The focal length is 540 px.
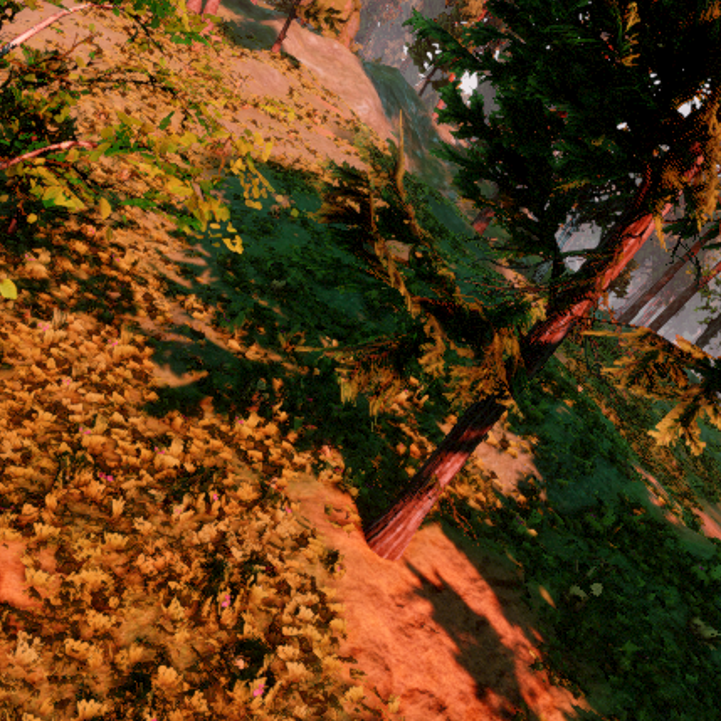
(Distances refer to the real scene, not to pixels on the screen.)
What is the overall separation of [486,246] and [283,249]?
17633mm

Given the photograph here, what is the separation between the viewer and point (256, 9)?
135 ft

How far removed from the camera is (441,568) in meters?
8.70

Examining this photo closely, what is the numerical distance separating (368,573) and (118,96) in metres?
17.7

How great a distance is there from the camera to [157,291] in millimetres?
12452

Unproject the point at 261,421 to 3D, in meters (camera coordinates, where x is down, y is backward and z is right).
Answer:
(1.18, -10.02, -1.90)

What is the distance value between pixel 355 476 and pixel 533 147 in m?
5.64

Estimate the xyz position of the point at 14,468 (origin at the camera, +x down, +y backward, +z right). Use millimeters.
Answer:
(1437, -6765, -4602)

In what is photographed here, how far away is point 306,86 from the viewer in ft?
96.9

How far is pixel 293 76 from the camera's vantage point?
29.1 metres

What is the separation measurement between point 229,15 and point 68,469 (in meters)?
37.0

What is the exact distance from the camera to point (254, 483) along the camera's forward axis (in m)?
8.29

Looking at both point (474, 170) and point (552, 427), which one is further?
point (552, 427)

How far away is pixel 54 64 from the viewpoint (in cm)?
989

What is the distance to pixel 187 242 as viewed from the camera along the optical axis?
14594 mm

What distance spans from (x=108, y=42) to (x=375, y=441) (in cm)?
1904

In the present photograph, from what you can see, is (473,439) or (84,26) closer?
(473,439)

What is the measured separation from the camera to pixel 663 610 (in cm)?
973

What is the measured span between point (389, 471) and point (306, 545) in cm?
288

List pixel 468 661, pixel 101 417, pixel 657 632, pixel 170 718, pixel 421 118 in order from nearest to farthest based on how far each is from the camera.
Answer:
pixel 170 718 → pixel 468 661 → pixel 101 417 → pixel 657 632 → pixel 421 118

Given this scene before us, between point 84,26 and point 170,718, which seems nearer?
point 170,718

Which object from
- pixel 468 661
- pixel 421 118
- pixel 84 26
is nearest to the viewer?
pixel 468 661

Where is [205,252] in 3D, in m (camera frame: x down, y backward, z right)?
(-2.82, -14.44, -4.17)
